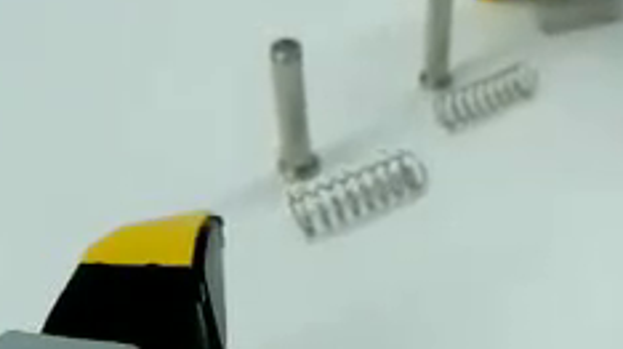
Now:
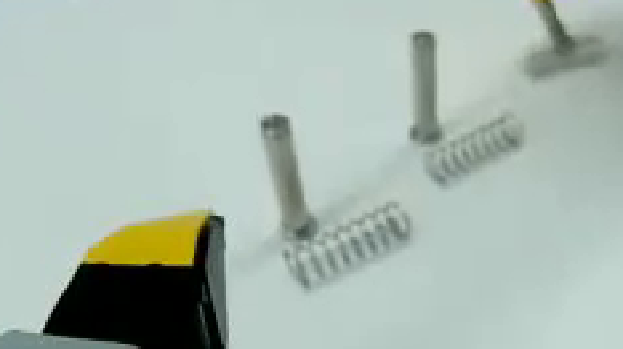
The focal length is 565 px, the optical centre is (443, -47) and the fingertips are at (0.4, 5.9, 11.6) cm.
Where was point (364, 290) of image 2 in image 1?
[370, 246]
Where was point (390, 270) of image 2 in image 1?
[396, 225]
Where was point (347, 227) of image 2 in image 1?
[355, 174]
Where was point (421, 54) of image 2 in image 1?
out of view
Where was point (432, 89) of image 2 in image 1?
[446, 33]
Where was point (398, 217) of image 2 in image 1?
[407, 166]
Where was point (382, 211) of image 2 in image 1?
[391, 160]
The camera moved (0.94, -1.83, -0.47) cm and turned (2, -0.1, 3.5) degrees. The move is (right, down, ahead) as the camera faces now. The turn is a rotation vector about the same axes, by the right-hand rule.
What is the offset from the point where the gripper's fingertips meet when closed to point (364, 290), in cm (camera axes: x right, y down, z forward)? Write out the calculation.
In image 1: (370, 246)
Lens distortion: too large to triangulate
Depth by eye ≈ 18.5 cm
Right of the camera ≈ -3.0 cm
Down from the camera ≈ 12.8 cm
Offset = (right, down, depth) − fingertips = (-3.0, 12.8, 18.5) − (0.4, 5.9, 11.6) = (-3.4, 6.9, 6.9) cm
Between the fingers? no
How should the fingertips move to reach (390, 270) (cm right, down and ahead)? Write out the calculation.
In image 1: (396, 225)
Lens distortion: too large to triangulate
Depth by eye ≈ 19.6 cm
Right of the camera ≈ -2.1 cm
Down from the camera ≈ 12.5 cm
Offset = (right, down, depth) − fingertips = (-2.1, 12.5, 19.6) − (0.4, 5.9, 11.6) = (-2.5, 6.6, 8.0) cm
Between the fingers? no
